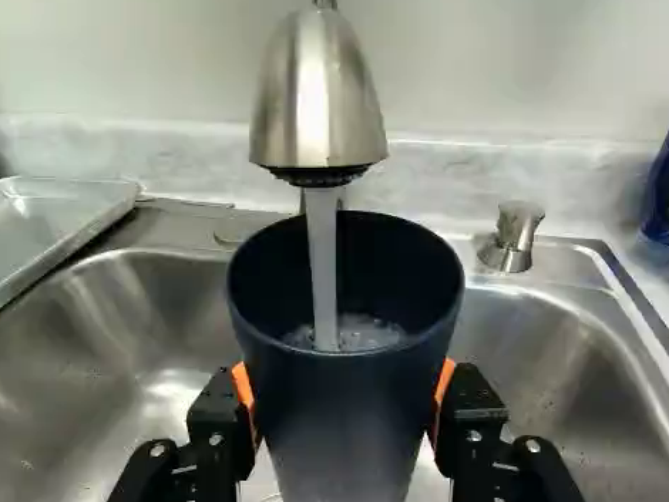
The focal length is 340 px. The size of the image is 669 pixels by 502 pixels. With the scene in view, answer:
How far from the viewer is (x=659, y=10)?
0.314 m

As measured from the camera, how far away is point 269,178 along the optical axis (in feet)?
1.482

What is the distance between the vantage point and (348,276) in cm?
16.6

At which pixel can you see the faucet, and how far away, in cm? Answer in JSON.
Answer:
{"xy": [316, 100], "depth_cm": 12.2}

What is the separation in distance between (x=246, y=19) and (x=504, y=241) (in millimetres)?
354

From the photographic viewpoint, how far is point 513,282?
32.5 cm

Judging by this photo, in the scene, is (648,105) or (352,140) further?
(648,105)

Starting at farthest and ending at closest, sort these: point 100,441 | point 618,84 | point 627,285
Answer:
point 100,441
point 618,84
point 627,285

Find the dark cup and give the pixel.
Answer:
[352, 410]

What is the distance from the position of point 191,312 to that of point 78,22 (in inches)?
14.08

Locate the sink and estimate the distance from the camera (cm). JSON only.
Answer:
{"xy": [59, 404], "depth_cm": 34.5}

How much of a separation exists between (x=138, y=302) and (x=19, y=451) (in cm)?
17.8

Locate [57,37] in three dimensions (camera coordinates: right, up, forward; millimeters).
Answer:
(-330, 253, 437)

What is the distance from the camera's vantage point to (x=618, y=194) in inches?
14.74

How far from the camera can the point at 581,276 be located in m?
0.329

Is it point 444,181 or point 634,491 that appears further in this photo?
point 444,181

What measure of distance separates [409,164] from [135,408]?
17.99 inches

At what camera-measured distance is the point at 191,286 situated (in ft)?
1.293

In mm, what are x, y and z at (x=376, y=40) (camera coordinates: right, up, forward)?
(43, 215, 377)

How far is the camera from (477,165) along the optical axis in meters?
0.393
